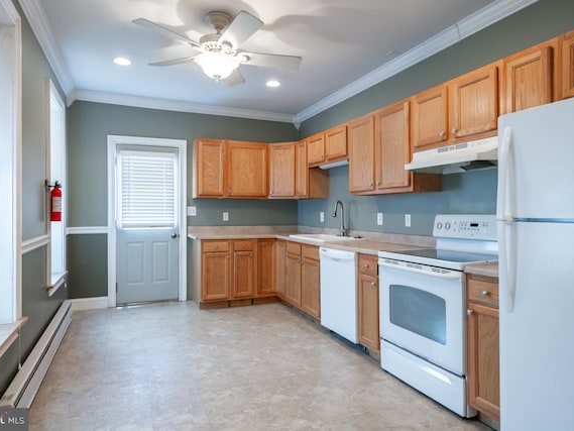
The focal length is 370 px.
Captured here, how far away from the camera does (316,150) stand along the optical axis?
4.41 metres

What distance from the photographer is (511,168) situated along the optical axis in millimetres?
1742

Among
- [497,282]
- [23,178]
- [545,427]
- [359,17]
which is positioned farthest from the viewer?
[359,17]

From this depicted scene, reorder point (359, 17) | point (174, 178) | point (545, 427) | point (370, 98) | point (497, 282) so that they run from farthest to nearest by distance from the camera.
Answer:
point (174, 178), point (370, 98), point (359, 17), point (497, 282), point (545, 427)

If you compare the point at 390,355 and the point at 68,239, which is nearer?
the point at 390,355

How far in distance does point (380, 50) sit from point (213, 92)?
2070 mm

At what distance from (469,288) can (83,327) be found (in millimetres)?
3631

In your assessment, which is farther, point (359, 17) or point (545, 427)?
point (359, 17)

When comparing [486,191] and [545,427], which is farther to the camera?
[486,191]

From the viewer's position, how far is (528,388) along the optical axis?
1704 mm

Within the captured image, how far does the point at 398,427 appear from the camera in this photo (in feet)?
6.88

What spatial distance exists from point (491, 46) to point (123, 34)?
2.87 meters

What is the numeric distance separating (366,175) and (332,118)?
156cm

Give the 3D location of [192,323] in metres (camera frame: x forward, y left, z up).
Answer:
(4.01, 1.02, -1.16)

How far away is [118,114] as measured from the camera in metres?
4.70

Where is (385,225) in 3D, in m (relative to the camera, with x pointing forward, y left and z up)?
(3.79, -1.00, -0.10)

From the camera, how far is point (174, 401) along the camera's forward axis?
2.36m

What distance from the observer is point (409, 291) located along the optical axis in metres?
2.56

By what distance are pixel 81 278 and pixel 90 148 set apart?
1.59 meters

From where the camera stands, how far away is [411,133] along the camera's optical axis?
117 inches

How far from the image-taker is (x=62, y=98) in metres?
3.97

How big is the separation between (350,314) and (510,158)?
1.91m

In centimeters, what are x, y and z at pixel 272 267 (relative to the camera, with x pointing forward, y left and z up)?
(483, 18, -68)
